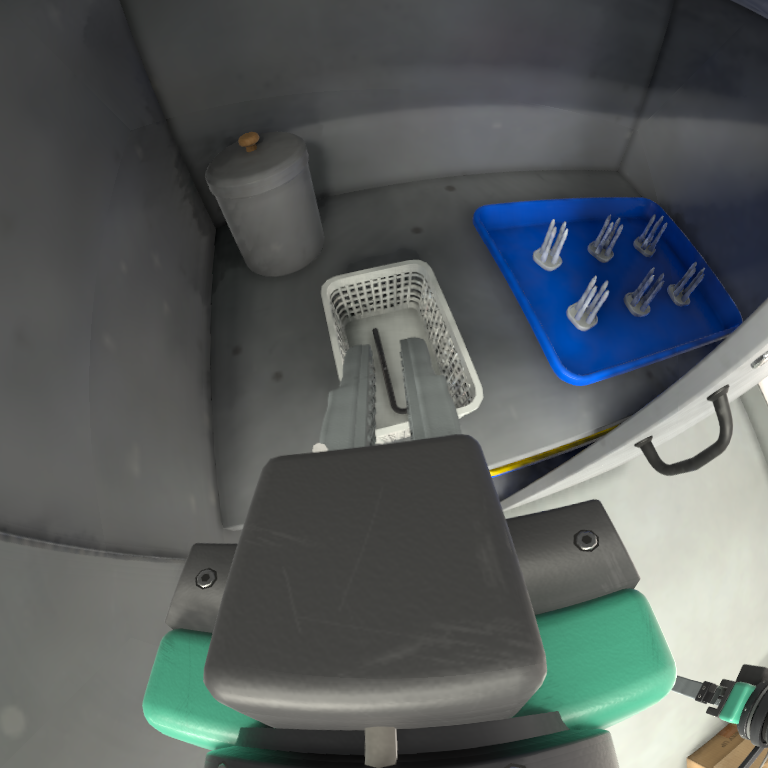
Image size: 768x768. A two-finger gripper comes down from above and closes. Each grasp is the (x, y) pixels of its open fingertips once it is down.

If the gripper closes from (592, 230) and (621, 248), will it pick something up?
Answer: Yes

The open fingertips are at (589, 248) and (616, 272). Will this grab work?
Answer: No

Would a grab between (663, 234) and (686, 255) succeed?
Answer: No

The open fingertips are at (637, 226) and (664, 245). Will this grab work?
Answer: Yes

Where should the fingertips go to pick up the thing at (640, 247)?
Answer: [[638, 226], [663, 244]]

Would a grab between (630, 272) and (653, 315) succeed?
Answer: Yes

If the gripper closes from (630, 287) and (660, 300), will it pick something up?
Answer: Yes

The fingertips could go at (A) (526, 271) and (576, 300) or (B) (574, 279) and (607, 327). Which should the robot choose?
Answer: B

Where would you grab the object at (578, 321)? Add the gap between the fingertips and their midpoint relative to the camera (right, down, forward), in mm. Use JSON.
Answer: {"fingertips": [[576, 291], [604, 315]], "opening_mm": 39, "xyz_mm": [218, -85, 349]}

